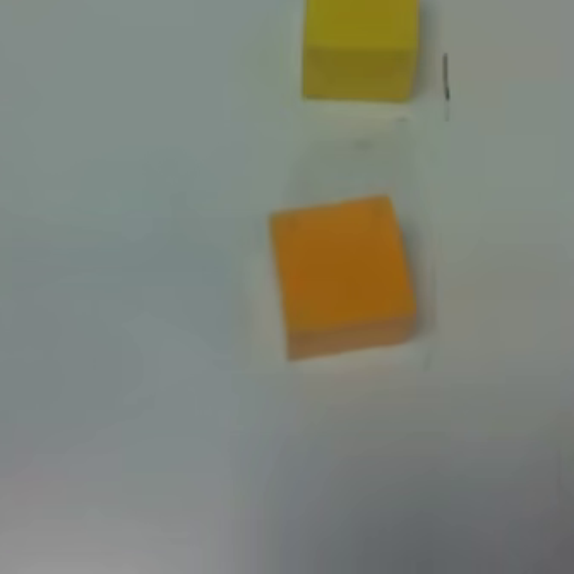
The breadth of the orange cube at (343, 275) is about 4 centimeters.
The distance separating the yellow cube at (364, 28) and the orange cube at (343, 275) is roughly 9 centimeters.
